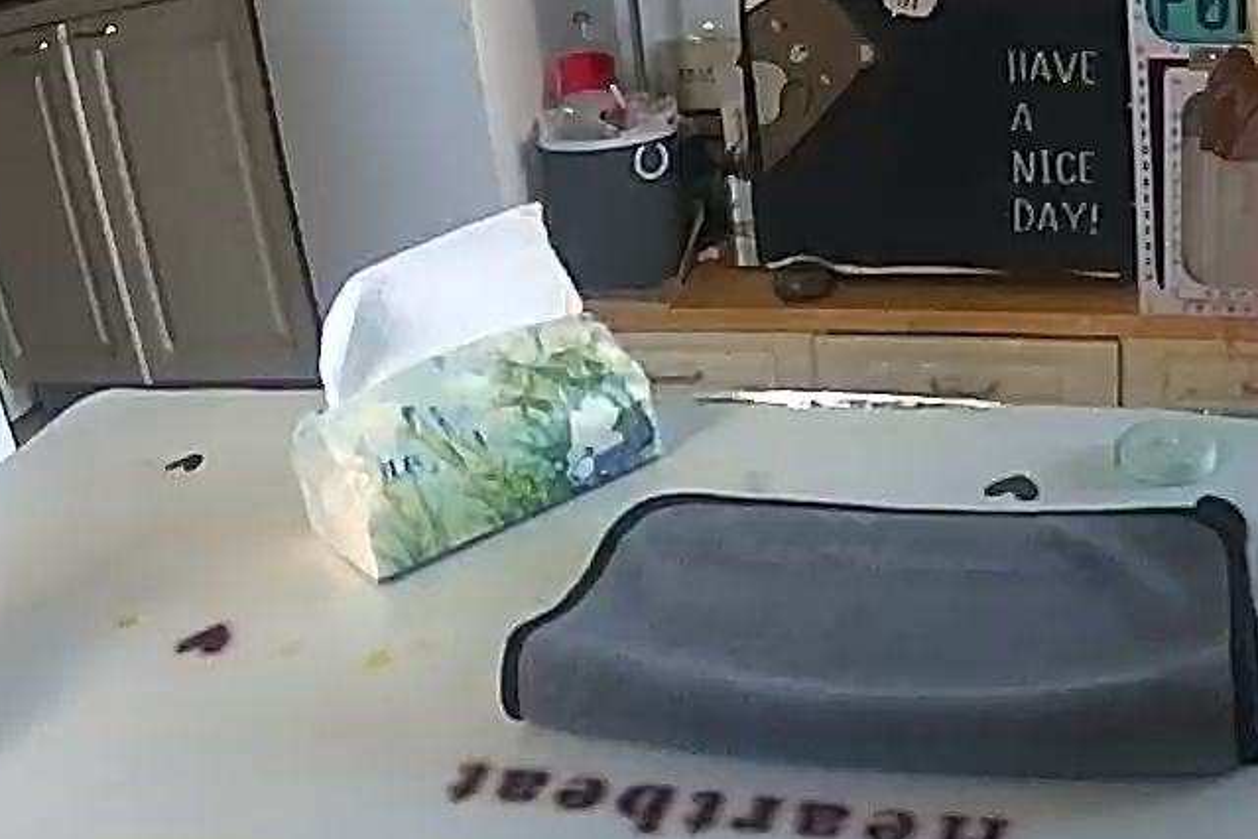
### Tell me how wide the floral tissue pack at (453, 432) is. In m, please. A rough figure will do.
Around 0.18 m

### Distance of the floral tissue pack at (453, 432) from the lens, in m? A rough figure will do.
Around 0.71 m

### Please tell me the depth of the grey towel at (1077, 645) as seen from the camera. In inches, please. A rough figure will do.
Around 23 in

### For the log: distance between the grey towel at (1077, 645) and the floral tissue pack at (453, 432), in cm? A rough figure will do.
Around 32 cm

